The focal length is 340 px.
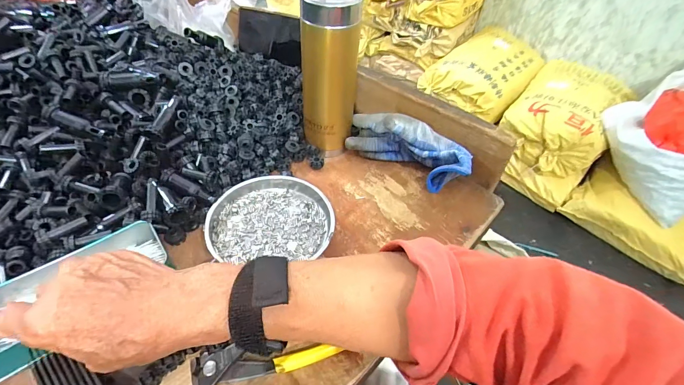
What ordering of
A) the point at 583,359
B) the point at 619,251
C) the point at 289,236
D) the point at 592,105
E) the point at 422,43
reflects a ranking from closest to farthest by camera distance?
the point at 583,359 → the point at 289,236 → the point at 592,105 → the point at 619,251 → the point at 422,43

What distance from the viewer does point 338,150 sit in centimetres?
46.1

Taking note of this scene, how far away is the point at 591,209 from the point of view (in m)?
1.334

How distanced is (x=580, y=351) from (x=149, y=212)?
0.351m

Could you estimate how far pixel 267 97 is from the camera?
1.583 feet

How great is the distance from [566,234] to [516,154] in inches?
14.05

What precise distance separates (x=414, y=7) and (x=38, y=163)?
1.712 meters

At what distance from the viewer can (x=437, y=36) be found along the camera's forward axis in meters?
1.689

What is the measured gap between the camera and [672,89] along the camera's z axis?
1.080m

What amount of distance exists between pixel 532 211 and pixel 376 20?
119.7 centimetres

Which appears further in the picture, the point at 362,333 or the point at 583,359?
the point at 362,333

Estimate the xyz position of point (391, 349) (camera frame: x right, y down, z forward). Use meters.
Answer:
(0.029, 0.092, 0.200)

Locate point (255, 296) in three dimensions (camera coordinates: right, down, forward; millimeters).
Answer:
(-51, 60, 198)

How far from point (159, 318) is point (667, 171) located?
134.8cm

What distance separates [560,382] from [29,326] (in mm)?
285

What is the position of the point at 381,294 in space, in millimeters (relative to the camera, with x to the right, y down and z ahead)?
(23, 60, 199)

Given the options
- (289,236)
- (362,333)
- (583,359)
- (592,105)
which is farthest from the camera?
(592,105)

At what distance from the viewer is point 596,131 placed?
1.151 metres

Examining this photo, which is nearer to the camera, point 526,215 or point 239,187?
point 239,187

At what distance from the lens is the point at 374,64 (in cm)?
201.2

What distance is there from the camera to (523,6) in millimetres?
1561

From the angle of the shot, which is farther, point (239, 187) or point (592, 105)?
point (592, 105)

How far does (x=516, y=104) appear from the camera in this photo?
1396mm
